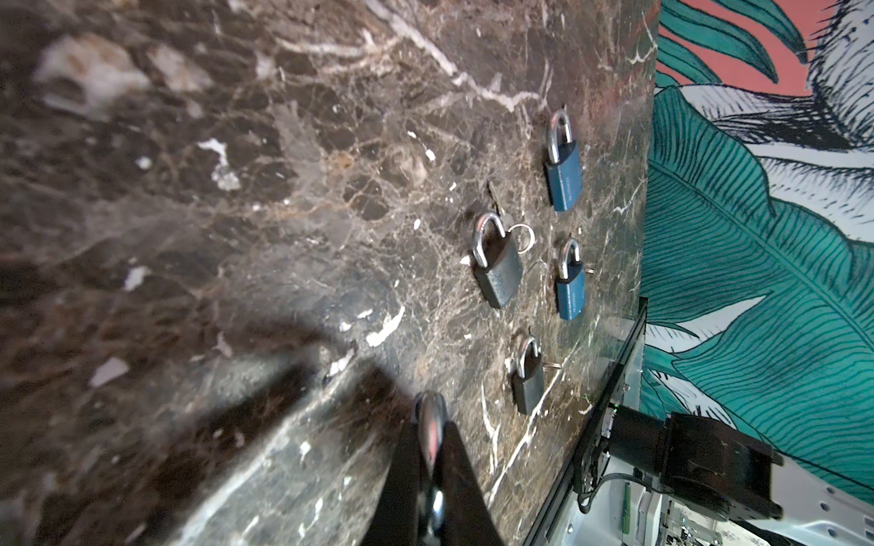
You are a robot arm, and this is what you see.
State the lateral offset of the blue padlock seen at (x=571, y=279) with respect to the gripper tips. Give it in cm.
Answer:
right 12.0 cm
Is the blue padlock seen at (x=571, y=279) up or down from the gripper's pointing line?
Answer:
down
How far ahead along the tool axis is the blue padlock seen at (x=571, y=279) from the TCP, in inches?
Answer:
6.1 in
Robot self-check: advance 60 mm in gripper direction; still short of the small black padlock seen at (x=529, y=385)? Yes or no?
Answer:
yes
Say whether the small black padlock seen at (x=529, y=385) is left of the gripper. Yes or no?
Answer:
no
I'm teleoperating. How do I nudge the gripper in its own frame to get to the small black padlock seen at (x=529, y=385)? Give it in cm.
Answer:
right 7.3 cm, down 7.9 cm, forward 9.3 cm
